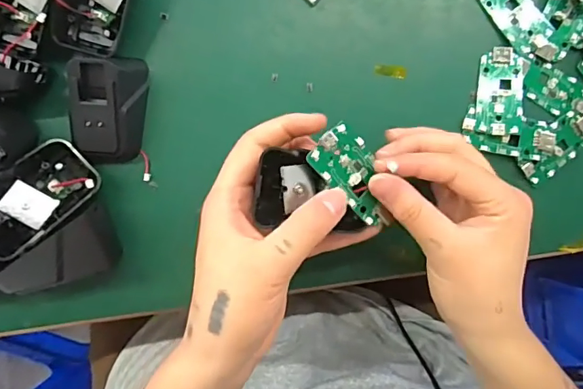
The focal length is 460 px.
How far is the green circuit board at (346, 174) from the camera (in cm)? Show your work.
Endpoints: (320, 137), (382, 221)
Actual size ~ 5.9 cm
Size in the image = sqrt((382 - 320)**2 + (221 - 137)**2) = 104 px
Distance from the camera = focal length * actual size / size in the image = 460 * 5.9 / 104 = 26.1 cm
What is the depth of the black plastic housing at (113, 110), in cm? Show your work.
Endpoints: (108, 57), (108, 163)
Actual size ~ 6.8 cm
Size in the image = 163 - 57 = 106 px
Distance from the camera = focal length * actual size / size in the image = 460 * 6.8 / 106 = 29.5 cm
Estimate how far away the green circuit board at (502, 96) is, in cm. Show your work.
Endpoints: (500, 46), (498, 135)
Actual size ~ 6.4 cm
Size in the image = sqrt((500 - 498)**2 + (135 - 46)**2) = 89 px
Distance from the camera = focal length * actual size / size in the image = 460 * 6.4 / 89 = 33.1 cm
